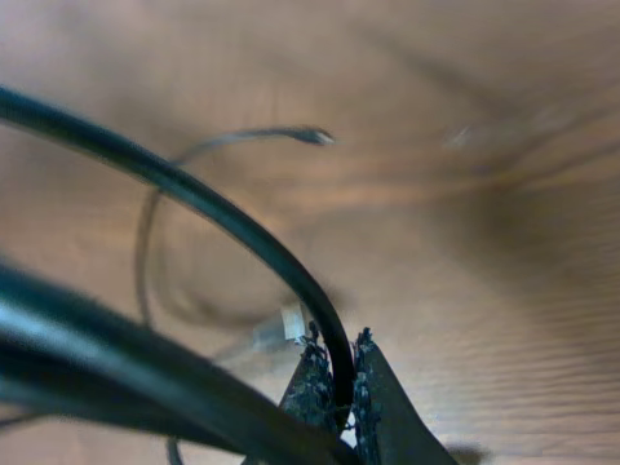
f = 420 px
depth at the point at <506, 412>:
0.242 m.
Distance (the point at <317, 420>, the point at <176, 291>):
0.273 m.
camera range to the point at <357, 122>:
0.313 m.
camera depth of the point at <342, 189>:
0.304 m.
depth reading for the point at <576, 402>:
0.234 m.
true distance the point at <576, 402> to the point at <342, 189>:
0.197 m.
